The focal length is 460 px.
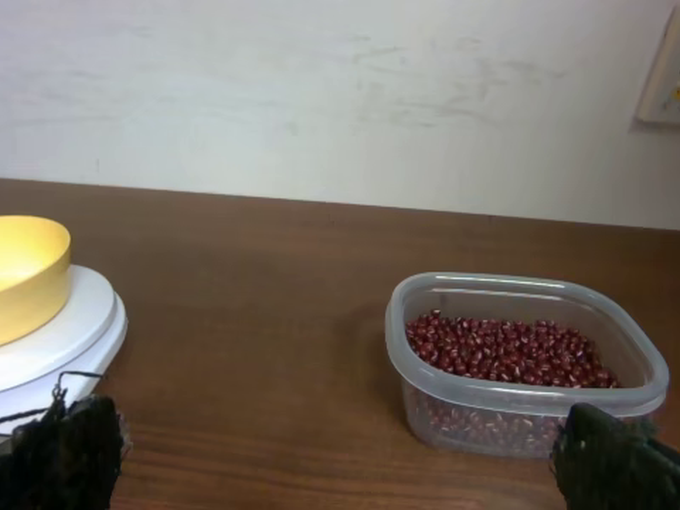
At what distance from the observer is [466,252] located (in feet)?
1.724

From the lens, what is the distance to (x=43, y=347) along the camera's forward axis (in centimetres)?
30.1

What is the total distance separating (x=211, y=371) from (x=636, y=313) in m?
0.394

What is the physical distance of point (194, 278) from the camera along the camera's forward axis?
451 mm

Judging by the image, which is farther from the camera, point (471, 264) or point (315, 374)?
point (471, 264)

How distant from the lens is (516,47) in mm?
525

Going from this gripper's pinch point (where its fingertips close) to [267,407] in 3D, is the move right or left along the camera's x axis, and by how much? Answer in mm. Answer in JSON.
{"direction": "left", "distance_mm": 51}

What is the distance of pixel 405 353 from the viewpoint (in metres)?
0.260

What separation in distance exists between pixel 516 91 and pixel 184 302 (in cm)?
44.6

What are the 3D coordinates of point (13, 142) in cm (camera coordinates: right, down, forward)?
(-44.3, -15.3, 62.3)

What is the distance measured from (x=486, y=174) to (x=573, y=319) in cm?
31.1

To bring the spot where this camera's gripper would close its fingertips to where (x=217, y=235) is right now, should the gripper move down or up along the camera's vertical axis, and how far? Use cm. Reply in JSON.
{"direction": "up", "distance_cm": 5.7}

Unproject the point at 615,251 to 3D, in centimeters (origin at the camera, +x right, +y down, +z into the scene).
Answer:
(33.4, -0.4, 55.1)

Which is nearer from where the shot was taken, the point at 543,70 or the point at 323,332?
the point at 323,332

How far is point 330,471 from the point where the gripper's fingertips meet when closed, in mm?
204

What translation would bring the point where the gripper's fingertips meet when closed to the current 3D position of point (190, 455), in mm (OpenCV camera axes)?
(-92, 87, 185)

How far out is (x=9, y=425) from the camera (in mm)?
266

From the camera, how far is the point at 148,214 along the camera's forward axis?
0.571m

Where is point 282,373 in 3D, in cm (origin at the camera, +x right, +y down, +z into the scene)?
(-4.3, 8.9, 34.4)

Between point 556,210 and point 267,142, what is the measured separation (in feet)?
1.304

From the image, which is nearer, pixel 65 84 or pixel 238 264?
pixel 238 264

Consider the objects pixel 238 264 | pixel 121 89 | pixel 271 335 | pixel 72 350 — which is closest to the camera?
pixel 72 350

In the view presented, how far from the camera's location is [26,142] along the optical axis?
0.622 meters

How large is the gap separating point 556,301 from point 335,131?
0.359 m

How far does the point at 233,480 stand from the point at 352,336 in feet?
0.504

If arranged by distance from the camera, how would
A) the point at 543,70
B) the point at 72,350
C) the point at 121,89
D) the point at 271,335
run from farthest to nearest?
the point at 121,89 > the point at 543,70 > the point at 271,335 > the point at 72,350

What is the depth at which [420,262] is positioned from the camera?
1.641 feet
